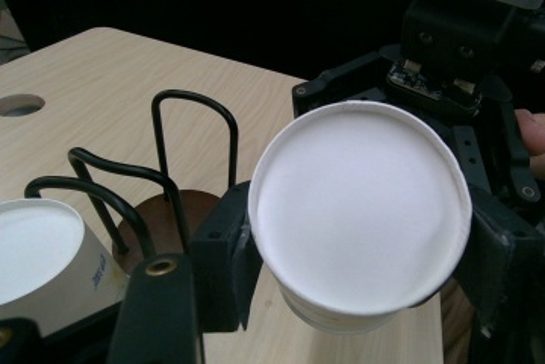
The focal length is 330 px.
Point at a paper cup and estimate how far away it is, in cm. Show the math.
Position in the image: (359, 208)
Edge pixels: (307, 112), (411, 305)
Size in the image = sqrt((411 - 307)**2 + (305 - 112)**2) = 219 px
Real size ~ 5.1 cm
Distance = focal length * real size / size in the image = 330 * 5.1 / 219 = 7.7 cm
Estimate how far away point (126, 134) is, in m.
0.388
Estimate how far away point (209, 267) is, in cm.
7.0
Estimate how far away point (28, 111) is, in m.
0.391
